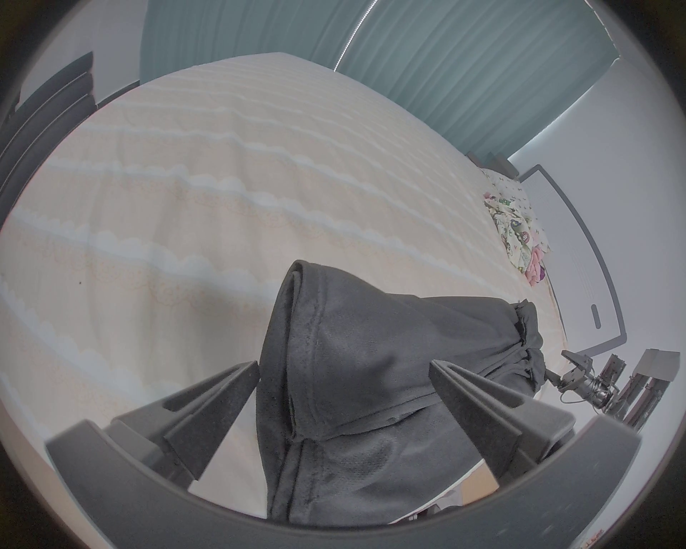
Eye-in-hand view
- From where this photo was taken, how far away is the spot at x=177, y=337? (Unit: mm) A rough figure will do. Use a full sentence.
- From the lens, the spot at x=177, y=337 is about 80 mm away.
- I need to know: is the spot at x=272, y=157 over 100 mm from the camera? Answer yes or no.
- Yes.
- Can you tell me which is farther away, the spot at x=350, y=173 or the spot at x=408, y=125? Use a full sentence.
- Between the spot at x=350, y=173 and the spot at x=408, y=125, the one lying at greater depth is the spot at x=408, y=125.
- What's the 3D distance the spot at x=252, y=337 to the spot at x=408, y=125? (Unit: mm) A rough figure will do. Use a full sentence.
- The segment joining the spot at x=252, y=337 and the spot at x=408, y=125 has a length of 844 mm.
- how far away is the spot at x=491, y=205 from the camera in this shot
(Unit: mm) A rough figure will do. Use a full sentence.
- The z-distance from the camera to the spot at x=491, y=205 is 550 mm.
- Not the pixel distance, the real one: how far is the spot at x=272, y=157 from the spot at x=353, y=197? (Unit: mm) A rough figure will do. Use a full sentence.
- The spot at x=272, y=157 and the spot at x=353, y=197 sit about 99 mm from each other.
- Give an estimate of the distance between the spot at x=491, y=205 and the spot at x=177, y=337. (Unit: mm) A rough figure will do. Use a full sentence.
- The actual distance between the spot at x=491, y=205 and the spot at x=177, y=337 is close to 853 mm.
- The spot at x=353, y=197 is how far from the camera? (Unit: mm) A rough figure will do. Use a full sentence.
- The camera's distance to the spot at x=353, y=197 comes out to 198 mm.
